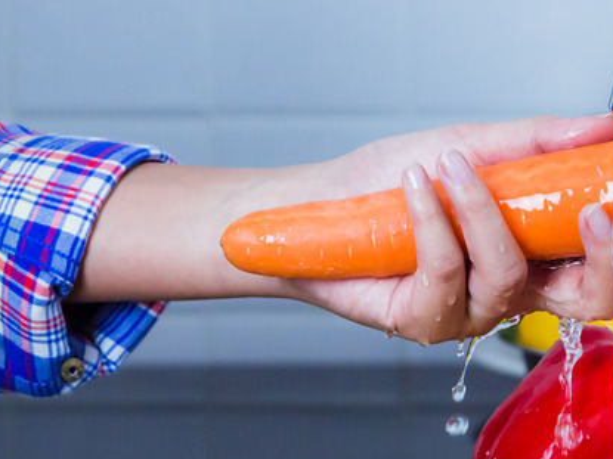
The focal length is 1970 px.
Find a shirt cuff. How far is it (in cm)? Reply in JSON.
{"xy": [39, 272], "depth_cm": 81.3}
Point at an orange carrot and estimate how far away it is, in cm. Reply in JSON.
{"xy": [523, 204], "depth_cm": 71.2}
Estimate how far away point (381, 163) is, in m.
0.78
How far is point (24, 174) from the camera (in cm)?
82.7
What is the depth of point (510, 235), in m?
0.71
